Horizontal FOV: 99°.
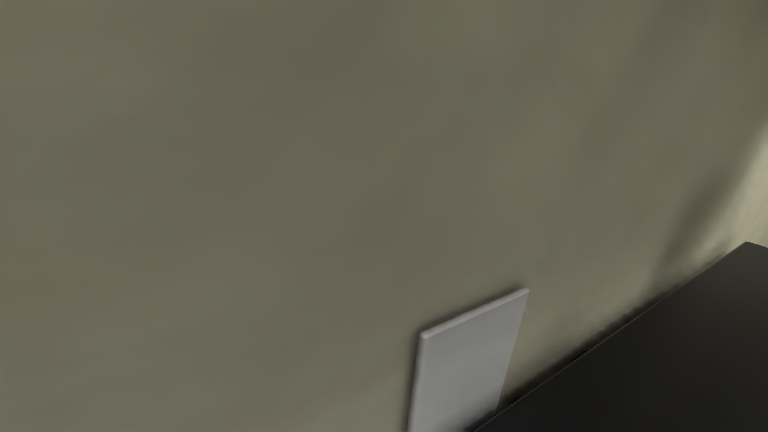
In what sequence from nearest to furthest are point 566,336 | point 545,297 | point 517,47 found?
point 517,47, point 545,297, point 566,336

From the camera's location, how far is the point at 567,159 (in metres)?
0.391

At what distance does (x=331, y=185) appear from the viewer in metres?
0.237

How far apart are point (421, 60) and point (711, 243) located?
123.3 cm

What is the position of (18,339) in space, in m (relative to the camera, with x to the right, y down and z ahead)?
(-0.190, 0.064, 0.172)

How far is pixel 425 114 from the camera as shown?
0.845ft

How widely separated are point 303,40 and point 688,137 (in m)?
0.690

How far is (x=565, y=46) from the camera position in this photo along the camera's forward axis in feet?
1.035

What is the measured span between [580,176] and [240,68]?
410 millimetres

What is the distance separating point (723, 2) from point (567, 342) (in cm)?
57.6

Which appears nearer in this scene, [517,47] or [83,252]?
[83,252]

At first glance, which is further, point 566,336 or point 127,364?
point 566,336

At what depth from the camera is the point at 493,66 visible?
277mm

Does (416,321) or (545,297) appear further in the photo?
(545,297)

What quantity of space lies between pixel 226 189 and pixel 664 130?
621mm

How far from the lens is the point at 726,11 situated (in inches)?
18.56

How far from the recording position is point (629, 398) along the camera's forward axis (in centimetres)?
52.1

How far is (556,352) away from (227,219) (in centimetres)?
64.1

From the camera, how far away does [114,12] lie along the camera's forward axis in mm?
147

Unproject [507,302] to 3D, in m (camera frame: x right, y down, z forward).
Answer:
(0.154, 0.108, 0.411)

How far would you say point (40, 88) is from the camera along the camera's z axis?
0.144m

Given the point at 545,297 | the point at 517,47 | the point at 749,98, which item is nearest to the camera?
the point at 517,47

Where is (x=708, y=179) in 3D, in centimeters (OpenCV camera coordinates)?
(71.6, -8.1, 73.0)
